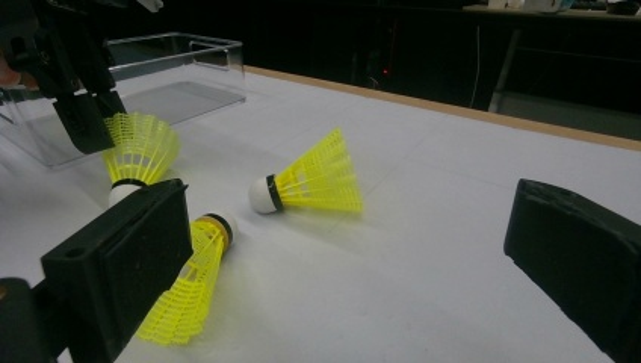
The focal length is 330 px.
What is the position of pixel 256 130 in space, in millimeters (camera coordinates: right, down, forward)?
(-73, -58, 377)

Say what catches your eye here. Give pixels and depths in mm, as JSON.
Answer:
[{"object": "box", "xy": [174, 68], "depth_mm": 364}]

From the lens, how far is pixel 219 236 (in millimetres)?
191

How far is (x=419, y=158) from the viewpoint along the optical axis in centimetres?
32.6

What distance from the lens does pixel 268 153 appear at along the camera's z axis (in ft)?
1.088

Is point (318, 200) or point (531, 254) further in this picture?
point (318, 200)

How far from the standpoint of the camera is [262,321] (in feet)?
0.563

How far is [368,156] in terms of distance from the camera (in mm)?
327

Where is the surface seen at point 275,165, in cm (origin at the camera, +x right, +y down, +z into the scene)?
(-4.1, -1.5, 31.0)

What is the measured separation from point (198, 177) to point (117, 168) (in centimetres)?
6.4

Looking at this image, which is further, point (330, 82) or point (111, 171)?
point (330, 82)

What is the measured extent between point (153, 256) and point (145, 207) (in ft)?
0.033

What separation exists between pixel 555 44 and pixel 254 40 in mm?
1145

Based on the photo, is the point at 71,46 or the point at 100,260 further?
the point at 71,46

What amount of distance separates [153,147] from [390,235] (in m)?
0.197

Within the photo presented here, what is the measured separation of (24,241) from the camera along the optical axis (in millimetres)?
220

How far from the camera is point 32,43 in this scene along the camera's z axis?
0.630ft

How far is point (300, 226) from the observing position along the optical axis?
0.237 meters
